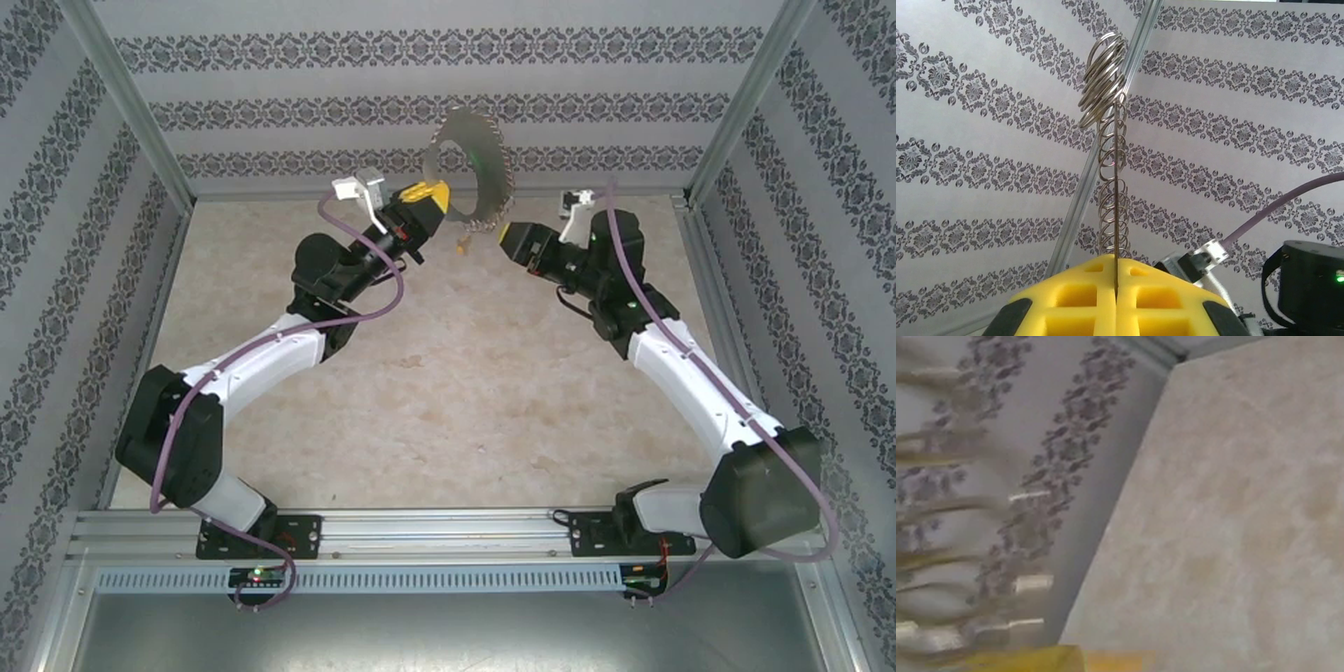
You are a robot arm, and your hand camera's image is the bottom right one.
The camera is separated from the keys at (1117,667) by 67 cm.
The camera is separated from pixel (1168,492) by 75 cm.
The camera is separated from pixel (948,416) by 80 cm.
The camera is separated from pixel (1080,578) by 86 cm.
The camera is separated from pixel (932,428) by 79 cm.
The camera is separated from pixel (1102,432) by 90 cm.
